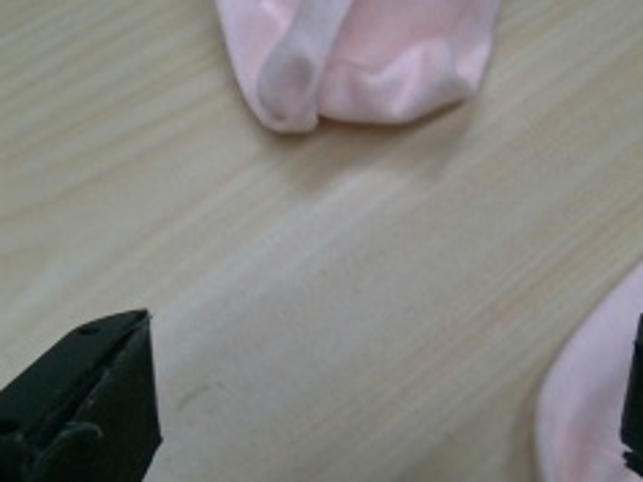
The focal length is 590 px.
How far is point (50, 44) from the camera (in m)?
0.191
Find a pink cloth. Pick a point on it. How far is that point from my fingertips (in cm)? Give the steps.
Where the fingertips would meet: at (388, 352), depth ≈ 11.4 cm
Pink cloth: at (347, 53), depth ≈ 16.8 cm
Forward = object depth - fingertip depth = 16.8 - 11.4 = 5.4 cm
Right of the fingertips ≈ -0.7 cm
Down from the fingertips ≈ -8.2 cm
Total distance = √(forward² + right² + down²) = √(5.4² + (-0.7)² + (-8.2)²) = 9.8 cm
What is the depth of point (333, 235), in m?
0.163
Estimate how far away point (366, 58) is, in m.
0.170
